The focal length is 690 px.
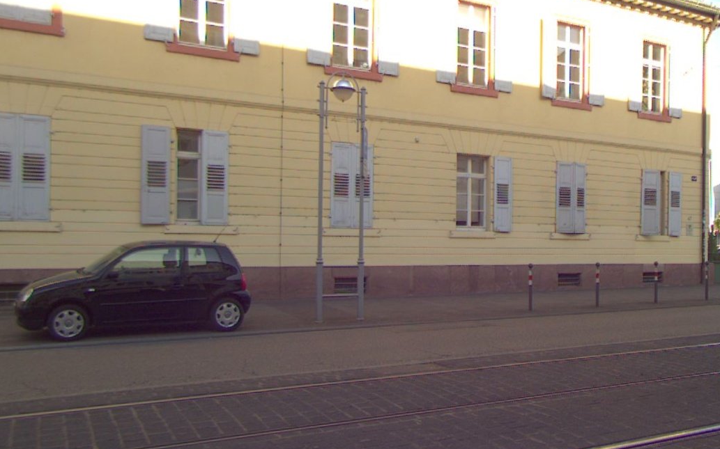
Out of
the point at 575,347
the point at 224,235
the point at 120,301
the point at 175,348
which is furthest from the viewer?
the point at 224,235

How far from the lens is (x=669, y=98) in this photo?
2163 cm

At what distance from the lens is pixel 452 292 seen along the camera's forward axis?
58.0 feet

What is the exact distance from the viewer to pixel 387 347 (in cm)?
968

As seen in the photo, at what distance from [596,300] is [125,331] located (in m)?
10.4

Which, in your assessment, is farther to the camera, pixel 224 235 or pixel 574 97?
pixel 574 97

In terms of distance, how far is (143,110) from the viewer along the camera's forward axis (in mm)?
15353

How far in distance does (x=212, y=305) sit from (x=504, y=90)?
36.1 feet

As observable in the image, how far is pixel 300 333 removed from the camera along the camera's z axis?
11469 mm

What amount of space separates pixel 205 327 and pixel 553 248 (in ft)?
37.5

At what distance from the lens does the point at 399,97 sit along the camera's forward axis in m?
17.7

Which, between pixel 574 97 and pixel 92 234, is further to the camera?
pixel 574 97

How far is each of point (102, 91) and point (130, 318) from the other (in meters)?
5.70

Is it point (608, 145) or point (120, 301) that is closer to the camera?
point (120, 301)

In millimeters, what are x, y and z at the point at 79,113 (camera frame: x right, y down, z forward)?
(-5627, -2163, 14890)

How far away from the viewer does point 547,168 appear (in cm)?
1966

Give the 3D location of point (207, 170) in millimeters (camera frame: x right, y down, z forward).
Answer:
(-3303, -1155, 15797)

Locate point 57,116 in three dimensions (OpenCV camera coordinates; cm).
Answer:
(-597, -208, 1472)

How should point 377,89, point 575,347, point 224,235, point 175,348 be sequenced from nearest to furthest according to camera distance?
point 575,347
point 175,348
point 224,235
point 377,89

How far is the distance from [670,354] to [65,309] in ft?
28.7

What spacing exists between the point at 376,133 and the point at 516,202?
463 centimetres

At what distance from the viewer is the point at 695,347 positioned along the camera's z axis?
869cm

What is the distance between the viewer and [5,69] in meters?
14.3
